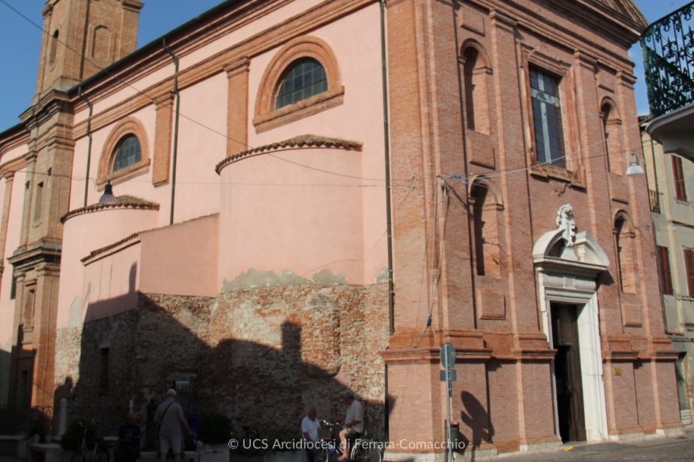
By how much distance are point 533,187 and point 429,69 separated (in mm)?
3858

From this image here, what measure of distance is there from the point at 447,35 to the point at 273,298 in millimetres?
6698

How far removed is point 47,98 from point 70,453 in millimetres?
16999

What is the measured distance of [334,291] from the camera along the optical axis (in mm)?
14570

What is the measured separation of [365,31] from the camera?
15.7m

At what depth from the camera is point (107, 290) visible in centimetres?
1759

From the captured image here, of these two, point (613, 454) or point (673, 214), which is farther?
point (673, 214)

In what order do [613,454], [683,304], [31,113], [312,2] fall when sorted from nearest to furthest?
1. [613,454]
2. [312,2]
3. [683,304]
4. [31,113]

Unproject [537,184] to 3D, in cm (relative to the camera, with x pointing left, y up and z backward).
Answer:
(-439, 107, -1617)

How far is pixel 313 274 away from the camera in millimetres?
14805

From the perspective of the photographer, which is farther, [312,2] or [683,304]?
[683,304]

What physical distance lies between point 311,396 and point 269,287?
250 cm

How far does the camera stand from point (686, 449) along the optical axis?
14.3 meters

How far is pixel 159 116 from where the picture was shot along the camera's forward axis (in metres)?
21.2

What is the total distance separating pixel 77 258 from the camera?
814 inches

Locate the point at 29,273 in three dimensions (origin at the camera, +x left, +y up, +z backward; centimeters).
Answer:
(1104, -147, -2433)

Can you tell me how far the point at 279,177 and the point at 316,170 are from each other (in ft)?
2.89

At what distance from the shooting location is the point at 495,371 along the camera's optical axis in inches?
548

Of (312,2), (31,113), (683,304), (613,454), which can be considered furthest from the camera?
(31,113)

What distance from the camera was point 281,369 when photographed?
14562 mm

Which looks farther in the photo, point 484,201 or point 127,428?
point 484,201

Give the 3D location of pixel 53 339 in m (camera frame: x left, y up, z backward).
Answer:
(9.51, -3.52, -22.69)

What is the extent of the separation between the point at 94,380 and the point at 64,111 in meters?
12.0
